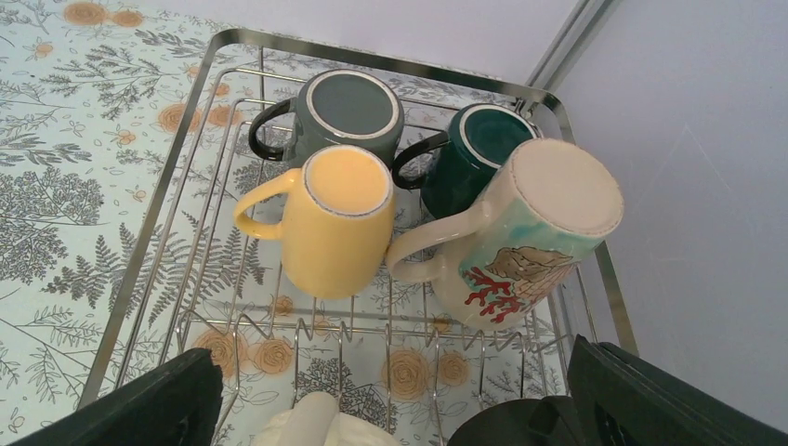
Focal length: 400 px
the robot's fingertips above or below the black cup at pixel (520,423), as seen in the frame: Above.
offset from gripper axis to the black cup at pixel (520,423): 6.6 cm to the right, 12.5 cm down.
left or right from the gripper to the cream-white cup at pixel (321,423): Left.
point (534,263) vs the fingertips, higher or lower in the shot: Higher.
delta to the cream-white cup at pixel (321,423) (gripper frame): 3.5 cm to the left, 7.5 cm down, 4.3 cm forward.
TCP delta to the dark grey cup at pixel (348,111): 4.3 cm to the left, 2.1 cm up, 23.5 cm forward.
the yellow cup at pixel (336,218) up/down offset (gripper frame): 2.5 cm down.
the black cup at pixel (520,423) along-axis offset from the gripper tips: 8.5 cm.
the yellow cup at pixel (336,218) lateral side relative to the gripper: Left.
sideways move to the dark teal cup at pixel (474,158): 5.3 cm to the right.
